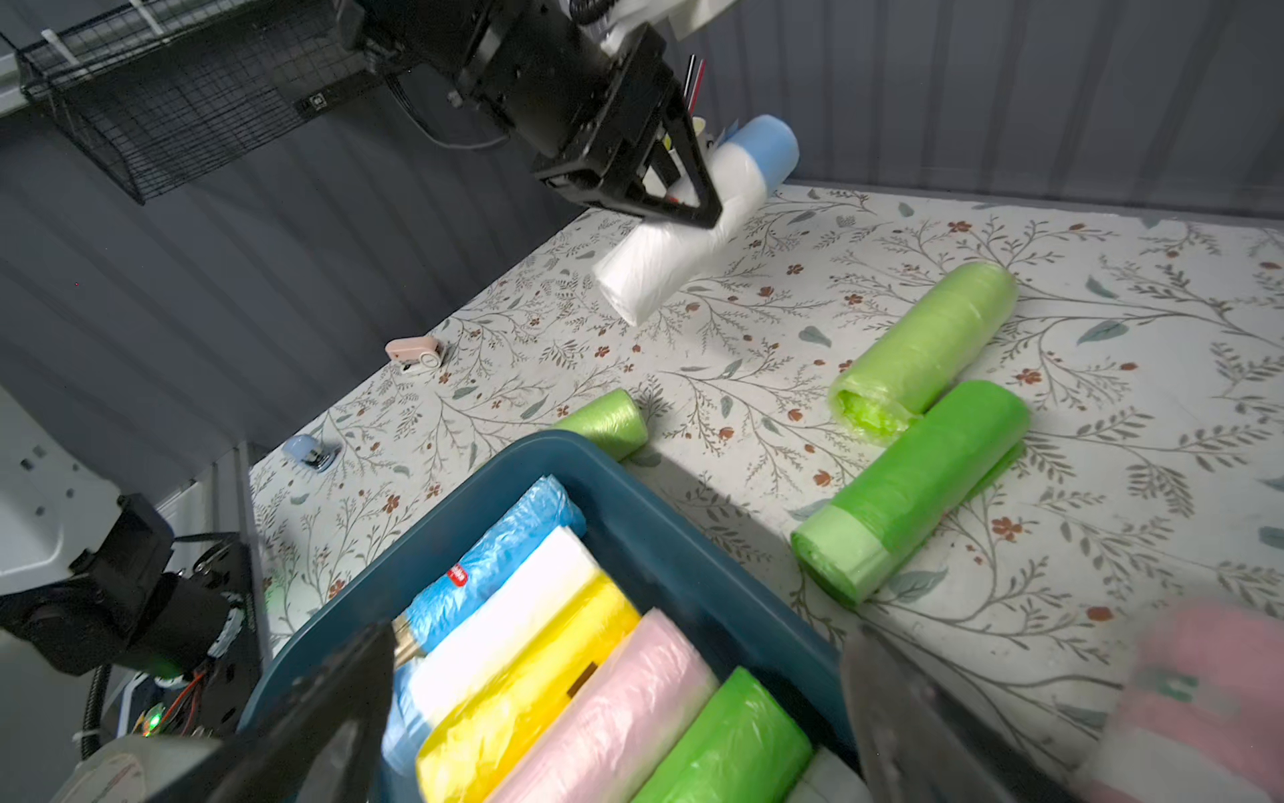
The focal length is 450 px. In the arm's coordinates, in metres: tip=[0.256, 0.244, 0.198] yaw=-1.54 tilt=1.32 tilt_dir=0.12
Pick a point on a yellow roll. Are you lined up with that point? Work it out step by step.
Yellow roll: at (479, 743)
Spot straight below the gripper: (726, 786)
Offset right in the image ≈ -0.117 m
Offset up in the image ≈ 0.020 m
Image right, in the arm's axes = (cos(yaw), sin(yaw)) = (cos(-1.54), sin(-1.54)) = (0.031, -1.000)
Image up, in the arm's axes = (-sin(yaw), cos(yaw)) = (1.000, 0.031)
Move = offset right × image right + offset up × image up = -0.117 × (0.031, -1.000) + 0.020 × (1.000, 0.031) = (0.016, 0.118) m
Target = tip + move = (0.256, 0.244) + (0.016, 0.118) = (0.272, 0.362) m
Distance to move = √(0.016² + 0.118²) = 0.119 m
Lined up (within 0.02 m)? 0.119 ≥ 0.02, so no
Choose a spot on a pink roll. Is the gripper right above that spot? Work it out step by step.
Pink roll: at (639, 700)
Spot straight below the gripper: (726, 786)
Offset right in the image ≈ -0.034 m
Offset up in the image ≈ 0.029 m
Image right, in the arm's axes = (cos(yaw), sin(yaw)) = (cos(-1.54), sin(-1.54)) = (0.031, -1.000)
Image up, in the arm's axes = (-sin(yaw), cos(yaw)) = (1.000, 0.031)
Move = offset right × image right + offset up × image up = -0.034 × (0.031, -1.000) + 0.029 × (1.000, 0.031) = (0.028, 0.035) m
Target = tip + move = (0.256, 0.244) + (0.028, 0.035) = (0.284, 0.279) m
Distance to move = √(0.028² + 0.035²) = 0.045 m
Lined up (within 0.02 m)? 0.045 ≥ 0.02, so no
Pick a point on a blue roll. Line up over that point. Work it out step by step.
Blue roll: at (546, 511)
Spot straight below the gripper: (726, 786)
Offset right in the image ≈ -0.097 m
Offset up in the image ≈ 0.137 m
Image right, in the arm's axes = (cos(yaw), sin(yaw)) = (cos(-1.54), sin(-1.54)) = (0.031, -1.000)
Image up, in the arm's axes = (-sin(yaw), cos(yaw)) = (1.000, 0.031)
Move = offset right × image right + offset up × image up = -0.097 × (0.031, -1.000) + 0.137 × (1.000, 0.031) = (0.134, 0.101) m
Target = tip + move = (0.256, 0.244) + (0.134, 0.101) = (0.390, 0.345) m
Distance to move = √(0.134² + 0.101²) = 0.168 m
Lined up before the move (within 0.02 m)? 0.168 ≥ 0.02, so no
